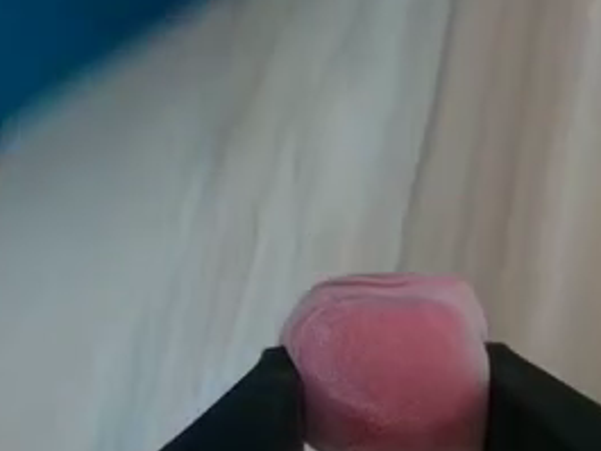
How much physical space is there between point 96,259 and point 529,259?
0.099 metres

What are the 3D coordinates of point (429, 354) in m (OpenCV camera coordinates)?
(0.017, 0.017, 0.095)

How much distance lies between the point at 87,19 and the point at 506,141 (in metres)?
0.100

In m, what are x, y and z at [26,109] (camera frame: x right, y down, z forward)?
(-0.066, -0.028, 0.180)

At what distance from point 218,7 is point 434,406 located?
131 mm

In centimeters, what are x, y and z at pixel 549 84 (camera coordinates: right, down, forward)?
(6.1, -3.4, 17.8)

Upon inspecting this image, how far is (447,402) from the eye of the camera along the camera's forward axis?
9.3 cm

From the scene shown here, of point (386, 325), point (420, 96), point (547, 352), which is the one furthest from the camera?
point (420, 96)

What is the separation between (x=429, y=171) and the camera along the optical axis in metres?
0.173

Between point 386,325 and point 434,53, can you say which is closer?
point 386,325

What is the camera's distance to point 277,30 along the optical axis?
188 millimetres

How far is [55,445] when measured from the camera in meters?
0.158

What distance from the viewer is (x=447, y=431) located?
93 millimetres

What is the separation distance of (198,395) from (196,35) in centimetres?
9.0

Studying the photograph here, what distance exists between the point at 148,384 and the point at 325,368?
75 mm

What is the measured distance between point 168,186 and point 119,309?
0.031m

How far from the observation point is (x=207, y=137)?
179 millimetres

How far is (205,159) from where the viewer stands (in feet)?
0.583

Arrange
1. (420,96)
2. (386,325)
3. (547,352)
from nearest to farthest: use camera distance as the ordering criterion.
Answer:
1. (386,325)
2. (547,352)
3. (420,96)

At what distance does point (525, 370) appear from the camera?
0.095 metres

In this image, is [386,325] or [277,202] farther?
[277,202]

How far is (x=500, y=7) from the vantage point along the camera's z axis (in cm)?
18.5
